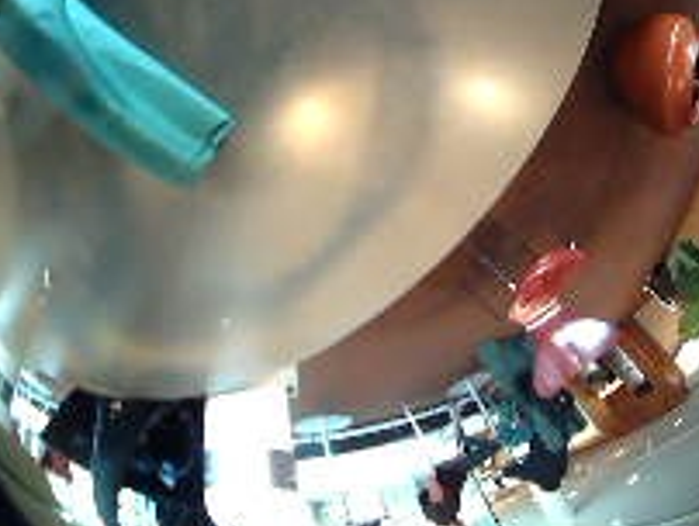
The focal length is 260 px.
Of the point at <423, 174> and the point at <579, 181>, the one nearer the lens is the point at <423, 174>.
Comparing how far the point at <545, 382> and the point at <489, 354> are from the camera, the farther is the point at <489, 354>.
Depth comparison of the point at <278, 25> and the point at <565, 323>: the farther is the point at <565, 323>.
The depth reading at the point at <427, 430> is 284 cm.
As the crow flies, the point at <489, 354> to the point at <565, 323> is 113 cm.
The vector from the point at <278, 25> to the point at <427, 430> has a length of 363 cm.
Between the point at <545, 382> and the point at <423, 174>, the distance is 126 cm.
